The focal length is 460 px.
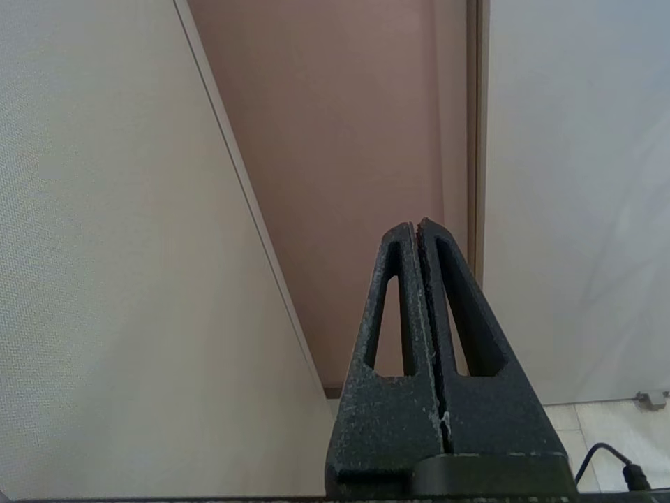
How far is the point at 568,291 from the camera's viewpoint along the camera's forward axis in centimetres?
62.0

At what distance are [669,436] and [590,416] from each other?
12.3 centimetres

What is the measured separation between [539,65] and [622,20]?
85mm

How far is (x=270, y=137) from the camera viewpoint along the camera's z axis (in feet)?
2.038

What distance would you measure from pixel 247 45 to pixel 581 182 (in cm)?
43.5

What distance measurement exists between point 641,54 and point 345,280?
498mm

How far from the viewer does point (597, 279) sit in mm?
600

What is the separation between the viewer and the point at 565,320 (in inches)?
25.42

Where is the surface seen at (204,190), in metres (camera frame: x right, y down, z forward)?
(-0.137, -0.064, 0.489)

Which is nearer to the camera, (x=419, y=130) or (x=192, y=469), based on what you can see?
(x=192, y=469)

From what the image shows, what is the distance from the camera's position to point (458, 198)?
0.618 m

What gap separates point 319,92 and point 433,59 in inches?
5.70

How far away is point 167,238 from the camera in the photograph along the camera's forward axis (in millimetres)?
409

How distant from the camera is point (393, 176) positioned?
618mm

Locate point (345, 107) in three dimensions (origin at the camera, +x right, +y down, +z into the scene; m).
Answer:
(0.012, -0.181, 0.574)

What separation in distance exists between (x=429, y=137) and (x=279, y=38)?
0.215 meters

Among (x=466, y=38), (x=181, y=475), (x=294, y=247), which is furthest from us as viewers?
(x=294, y=247)

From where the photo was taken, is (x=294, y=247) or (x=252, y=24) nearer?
(x=252, y=24)

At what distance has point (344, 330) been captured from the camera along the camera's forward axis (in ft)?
2.699

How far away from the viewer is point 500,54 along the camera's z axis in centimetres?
47.4

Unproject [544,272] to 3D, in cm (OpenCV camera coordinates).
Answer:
(29.2, 3.0, 61.2)

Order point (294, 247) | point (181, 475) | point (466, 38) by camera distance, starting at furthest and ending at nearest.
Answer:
point (294, 247)
point (466, 38)
point (181, 475)

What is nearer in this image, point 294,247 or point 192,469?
point 192,469
